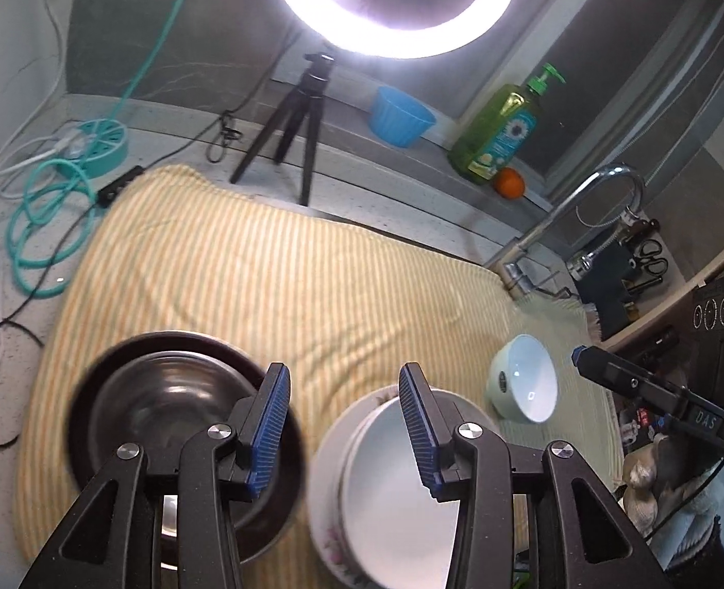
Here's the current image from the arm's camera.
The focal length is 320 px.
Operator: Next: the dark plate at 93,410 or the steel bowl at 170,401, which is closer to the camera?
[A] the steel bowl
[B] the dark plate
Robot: [B]
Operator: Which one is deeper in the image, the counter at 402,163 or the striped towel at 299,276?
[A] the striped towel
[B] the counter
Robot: [B]
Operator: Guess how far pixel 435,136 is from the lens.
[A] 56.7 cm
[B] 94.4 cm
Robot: [A]
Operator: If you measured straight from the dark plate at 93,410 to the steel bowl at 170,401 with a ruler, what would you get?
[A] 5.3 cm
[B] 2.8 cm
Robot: [A]
